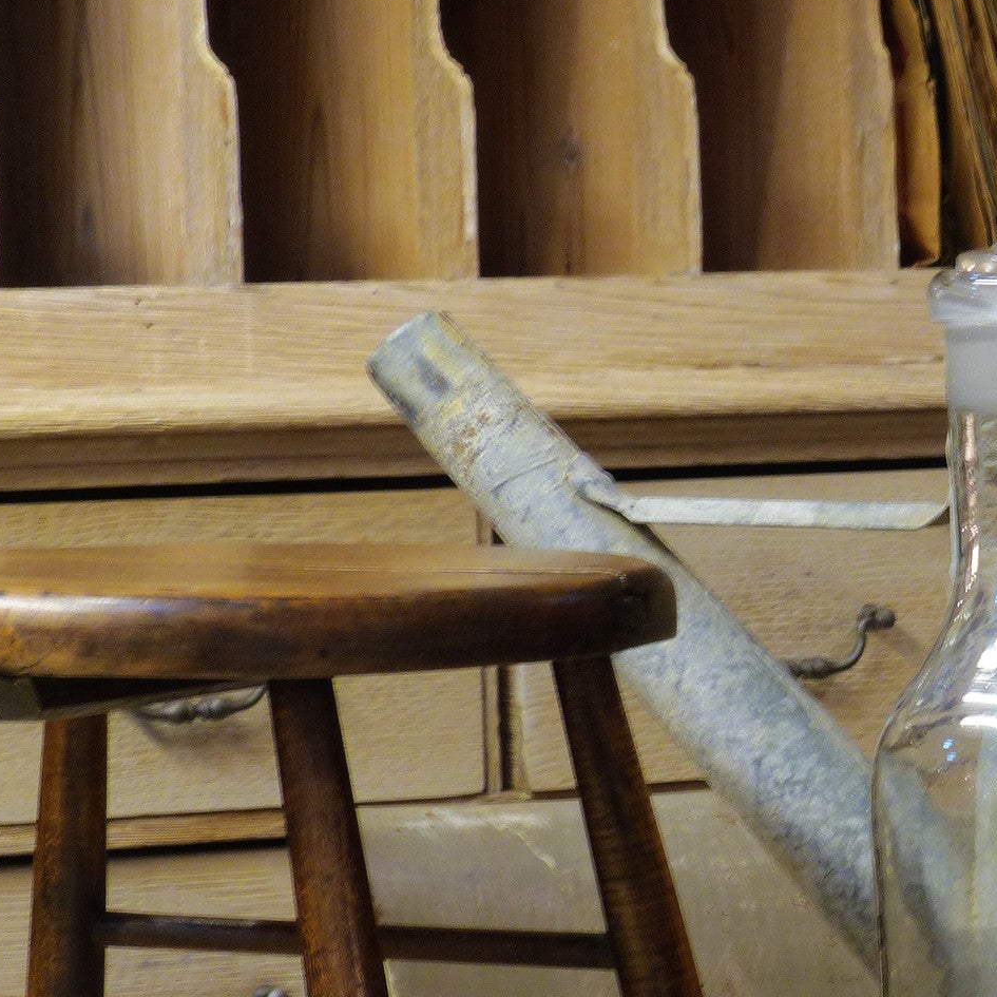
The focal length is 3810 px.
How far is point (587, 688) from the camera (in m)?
1.067
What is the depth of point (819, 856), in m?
1.039
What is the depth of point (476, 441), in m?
1.119
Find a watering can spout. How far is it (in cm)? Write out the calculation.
Location: (669, 675)
Edge pixels: (403, 325), (876, 966)
Size in pixels = sqrt((876 - 403)^2 + (966 - 325)^2) = 797 px
Real size ≈ 22.5 cm
Distance = focal length * real size / size in pixels = 3810 * 22.5 / 797 = 107.6 cm
